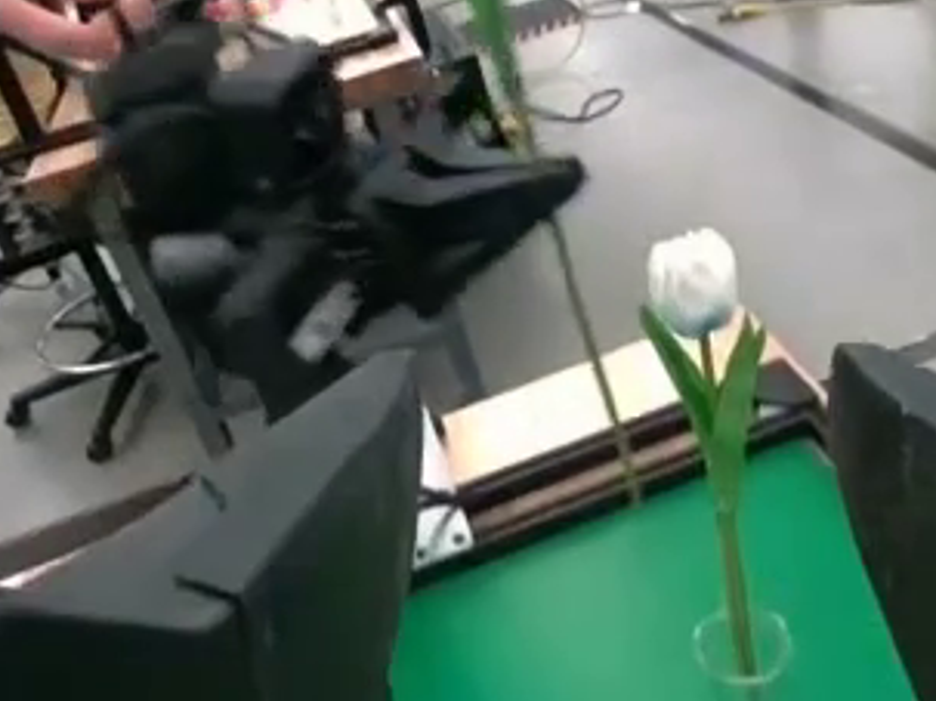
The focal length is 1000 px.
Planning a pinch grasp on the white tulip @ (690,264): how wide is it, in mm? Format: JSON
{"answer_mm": 40}
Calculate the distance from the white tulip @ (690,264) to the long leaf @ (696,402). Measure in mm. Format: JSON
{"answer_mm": 74}
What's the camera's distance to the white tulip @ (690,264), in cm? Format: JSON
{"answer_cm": 47.3}
